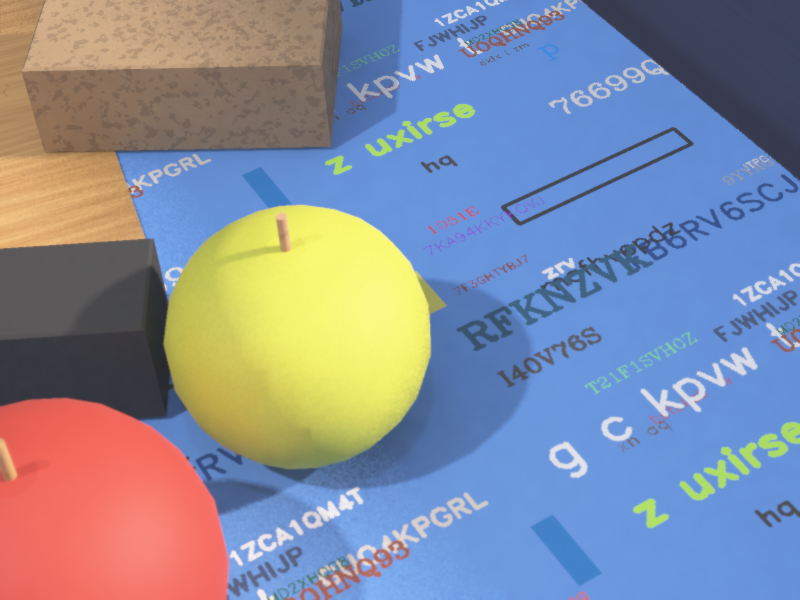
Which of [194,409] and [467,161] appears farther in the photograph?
[467,161]

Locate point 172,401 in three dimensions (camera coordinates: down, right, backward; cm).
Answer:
(2.6, -5.9, -40.4)

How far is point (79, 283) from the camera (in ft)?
1.266

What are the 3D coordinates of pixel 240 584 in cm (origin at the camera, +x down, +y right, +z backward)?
(6.7, -3.7, -36.4)

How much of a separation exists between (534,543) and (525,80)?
17.6 centimetres

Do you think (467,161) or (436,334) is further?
(467,161)

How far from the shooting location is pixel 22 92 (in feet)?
1.627

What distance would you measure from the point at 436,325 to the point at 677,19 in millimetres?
549

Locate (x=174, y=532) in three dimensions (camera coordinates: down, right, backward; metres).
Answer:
(0.046, -0.045, -0.307)

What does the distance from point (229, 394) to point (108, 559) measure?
0.212 feet

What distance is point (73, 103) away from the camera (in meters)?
0.459

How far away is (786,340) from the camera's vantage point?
0.408m

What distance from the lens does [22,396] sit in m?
0.390

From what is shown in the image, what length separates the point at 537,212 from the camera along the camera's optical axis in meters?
0.446

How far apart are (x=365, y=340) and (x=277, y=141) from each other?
13.4 cm

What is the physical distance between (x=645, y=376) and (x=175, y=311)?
124mm

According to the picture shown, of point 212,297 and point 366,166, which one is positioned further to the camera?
point 366,166

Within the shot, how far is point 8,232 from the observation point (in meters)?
0.451

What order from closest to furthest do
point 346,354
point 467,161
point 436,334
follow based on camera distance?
point 346,354, point 436,334, point 467,161

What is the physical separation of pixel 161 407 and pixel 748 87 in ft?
1.871

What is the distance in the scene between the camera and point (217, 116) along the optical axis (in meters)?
0.461

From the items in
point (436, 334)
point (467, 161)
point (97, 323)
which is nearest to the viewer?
point (97, 323)

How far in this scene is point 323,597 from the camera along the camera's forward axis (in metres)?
0.360
